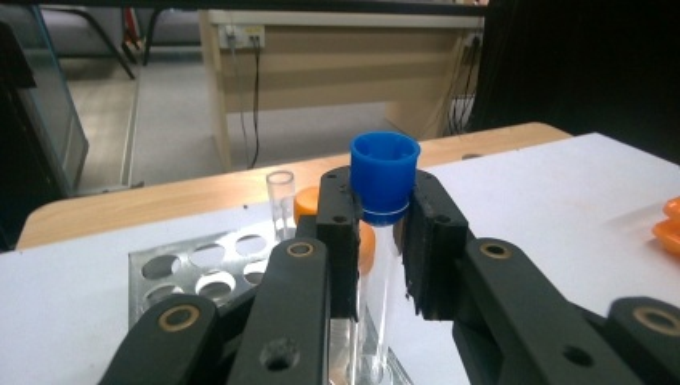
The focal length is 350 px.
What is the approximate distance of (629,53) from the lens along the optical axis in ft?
3.428

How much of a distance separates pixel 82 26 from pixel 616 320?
12.046 ft

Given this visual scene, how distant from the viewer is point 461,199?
390 mm

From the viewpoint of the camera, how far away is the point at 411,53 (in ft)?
5.456

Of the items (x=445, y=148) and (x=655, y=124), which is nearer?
(x=445, y=148)

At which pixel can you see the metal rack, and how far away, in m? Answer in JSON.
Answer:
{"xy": [180, 268], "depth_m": 0.178}

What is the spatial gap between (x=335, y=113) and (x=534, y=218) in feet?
7.097

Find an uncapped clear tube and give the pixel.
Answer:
[279, 199]

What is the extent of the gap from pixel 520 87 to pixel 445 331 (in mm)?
1390

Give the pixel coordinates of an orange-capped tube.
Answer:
(310, 206)

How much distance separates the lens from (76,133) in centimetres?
153.5

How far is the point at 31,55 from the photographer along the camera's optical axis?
1202 mm

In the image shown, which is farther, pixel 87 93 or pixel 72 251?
pixel 87 93

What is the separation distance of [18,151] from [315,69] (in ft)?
3.556

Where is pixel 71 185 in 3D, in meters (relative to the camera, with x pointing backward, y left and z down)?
(-1.358, 1.055, -0.028)

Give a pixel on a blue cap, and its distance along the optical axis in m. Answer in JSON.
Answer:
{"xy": [385, 182], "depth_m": 0.093}

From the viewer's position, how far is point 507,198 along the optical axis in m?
0.399

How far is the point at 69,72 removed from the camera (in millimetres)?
2958

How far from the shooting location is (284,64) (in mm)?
1459

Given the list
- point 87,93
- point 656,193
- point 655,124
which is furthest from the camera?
point 87,93

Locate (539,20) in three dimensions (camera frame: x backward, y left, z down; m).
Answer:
(-1.245, -0.721, -0.622)
